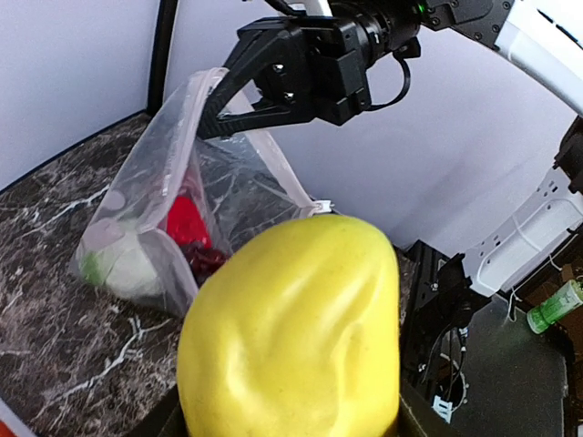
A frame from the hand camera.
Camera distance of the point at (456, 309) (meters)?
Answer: 0.382 meters.
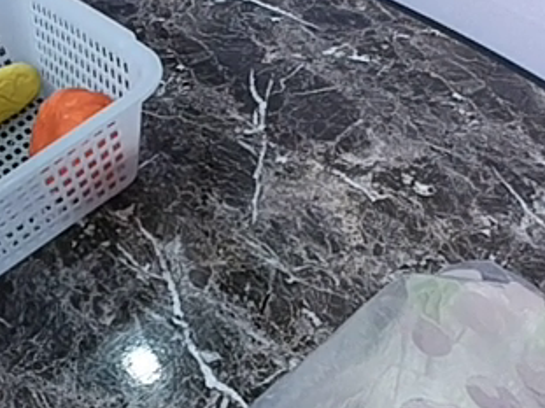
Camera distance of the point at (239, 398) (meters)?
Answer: 0.342 meters.
